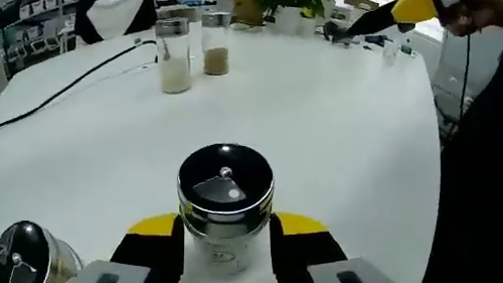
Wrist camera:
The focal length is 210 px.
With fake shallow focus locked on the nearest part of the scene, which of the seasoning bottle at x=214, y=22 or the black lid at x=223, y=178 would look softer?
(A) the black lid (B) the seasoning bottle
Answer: (B)
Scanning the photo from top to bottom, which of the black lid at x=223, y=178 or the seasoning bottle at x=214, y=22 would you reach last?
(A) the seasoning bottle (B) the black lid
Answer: (B)
